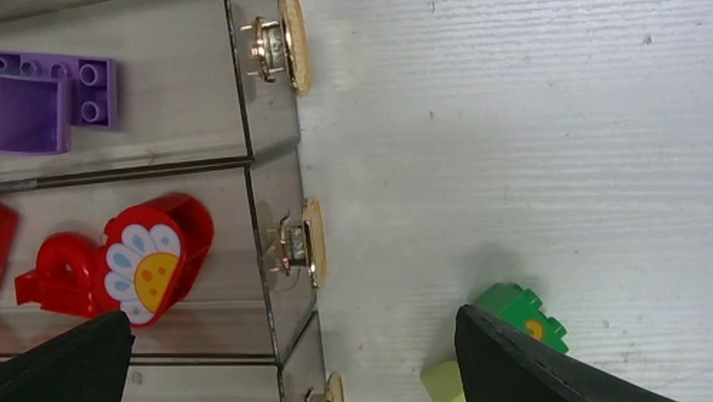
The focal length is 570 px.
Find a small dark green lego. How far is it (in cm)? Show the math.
Pixel: (513, 304)
Edges: (489, 290), (566, 333)
Size in pixels = sqrt((566 - 489)**2 + (333 - 290)**2) = 88 px
Physical size ~ 3.7 cm
Distance = focal length * physical size / size in pixels = 570 * 3.7 / 88 = 24.0 cm
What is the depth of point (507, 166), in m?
0.246
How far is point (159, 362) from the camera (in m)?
0.246
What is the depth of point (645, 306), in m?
0.247
